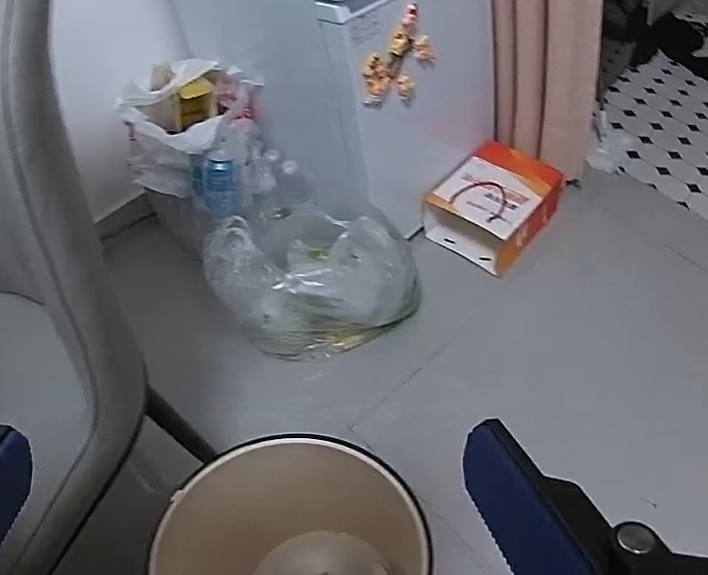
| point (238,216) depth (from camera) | 38.8 inches |
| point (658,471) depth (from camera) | 32.0 inches |
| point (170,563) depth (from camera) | 17.3 inches |
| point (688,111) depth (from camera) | 57.9 inches |
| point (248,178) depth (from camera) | 40.0 inches |
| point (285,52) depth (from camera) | 36.1 inches |
